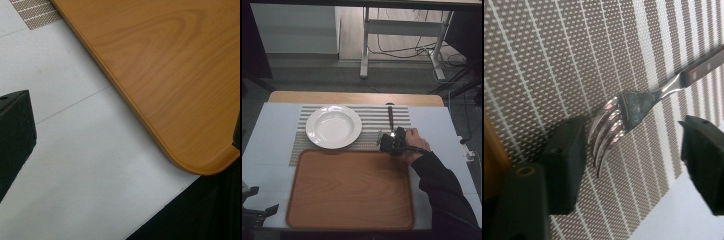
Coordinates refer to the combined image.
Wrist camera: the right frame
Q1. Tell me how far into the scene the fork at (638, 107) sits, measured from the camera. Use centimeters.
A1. about 13.0 cm

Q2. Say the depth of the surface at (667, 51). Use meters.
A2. about 0.146 m

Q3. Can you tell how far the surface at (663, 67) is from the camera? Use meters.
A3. about 0.145 m

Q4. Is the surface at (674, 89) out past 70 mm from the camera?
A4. yes

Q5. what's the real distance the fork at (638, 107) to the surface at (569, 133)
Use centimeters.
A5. about 6.5 cm

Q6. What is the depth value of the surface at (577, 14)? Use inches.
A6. about 3.7 in

